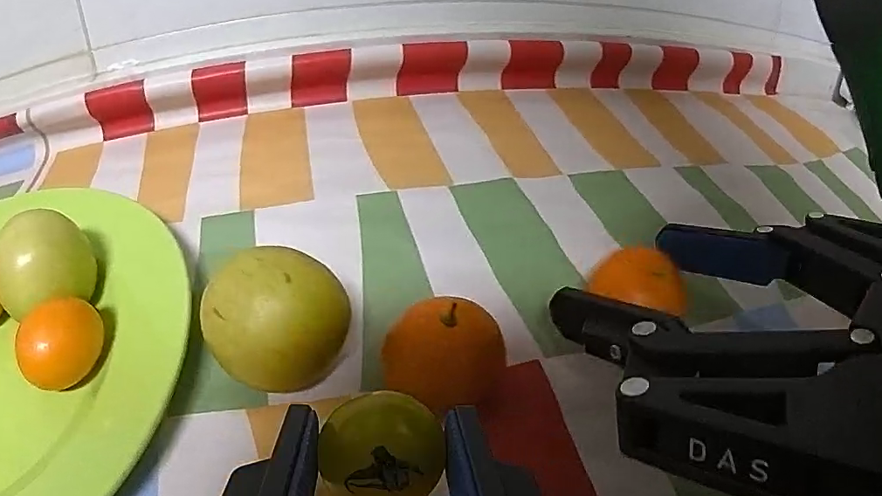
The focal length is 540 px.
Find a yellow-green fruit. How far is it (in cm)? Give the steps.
Position in the image: (272, 315)
Endpoints: (208, 285), (339, 351)
Size in pixels = sqrt((339 - 208)^2 + (351 - 285)^2) = 147 px
Physical size: about 4.7 cm
Depth = focal length * physical size / size in pixels = 540 * 4.7 / 147 = 17.3 cm
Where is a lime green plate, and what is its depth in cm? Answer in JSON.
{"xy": [5, 469], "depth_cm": 15.3}
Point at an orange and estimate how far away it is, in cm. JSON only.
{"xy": [59, 343], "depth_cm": 16.6}
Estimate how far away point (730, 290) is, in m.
0.217
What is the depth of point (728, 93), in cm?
38.6
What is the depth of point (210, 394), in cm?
18.4
